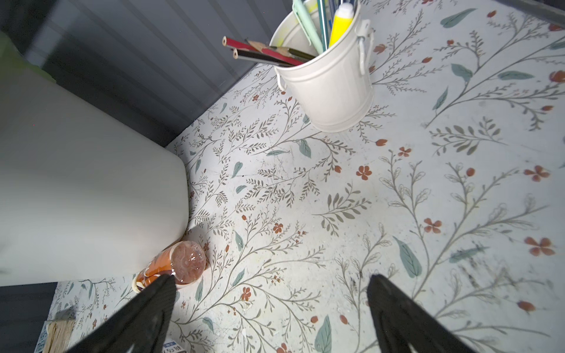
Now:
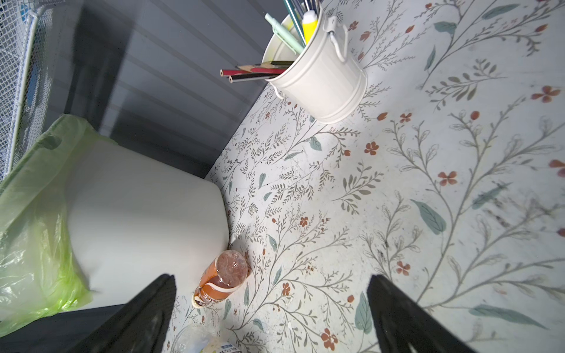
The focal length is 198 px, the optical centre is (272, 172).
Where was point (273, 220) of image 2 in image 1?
[243, 216]
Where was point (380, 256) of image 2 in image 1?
[352, 285]
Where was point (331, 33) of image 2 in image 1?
[361, 39]
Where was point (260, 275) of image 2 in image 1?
[219, 272]
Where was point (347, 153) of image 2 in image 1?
[337, 169]
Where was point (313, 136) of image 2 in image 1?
[304, 139]
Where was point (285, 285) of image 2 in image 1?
[246, 289]
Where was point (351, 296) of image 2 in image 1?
[315, 317]
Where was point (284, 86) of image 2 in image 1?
[293, 80]
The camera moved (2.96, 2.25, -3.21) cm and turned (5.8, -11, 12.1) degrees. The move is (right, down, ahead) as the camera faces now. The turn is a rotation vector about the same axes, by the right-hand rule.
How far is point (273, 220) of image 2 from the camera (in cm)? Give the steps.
Match in image 1: (243, 216)
Lens distortion: small
Without the rotation = (243, 216) rotated by (-5.8, 11, -12.1) degrees = (293, 238)
Disparity in x = 293 − 273 = 20 px
Pixels from centre = 293 − 272 = 21 px
Depth = (focal length × move right − pixels from centre × move ahead) ÷ disparity = (198 × 2.96 − 21 × (-3.21)) ÷ 20 = (586.08 − (-67.41)) ÷ 20 = 653.49 ÷ 20 = 32.7 cm
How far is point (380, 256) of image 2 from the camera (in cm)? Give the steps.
Match in image 1: (352, 285)
Lens distortion: small, but non-square pixels can throw off triangulation
Estimated depth ≈ 20.1 cm
